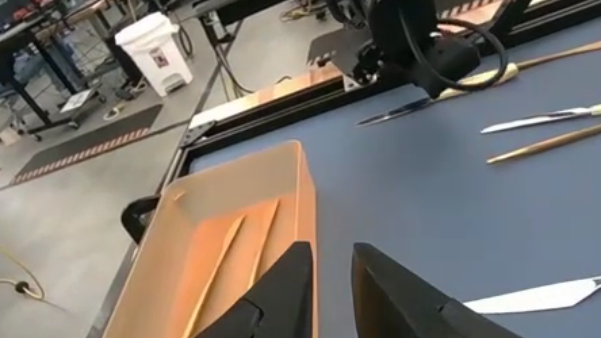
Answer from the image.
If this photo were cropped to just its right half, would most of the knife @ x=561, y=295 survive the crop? yes
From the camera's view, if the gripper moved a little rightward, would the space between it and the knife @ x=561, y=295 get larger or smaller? smaller
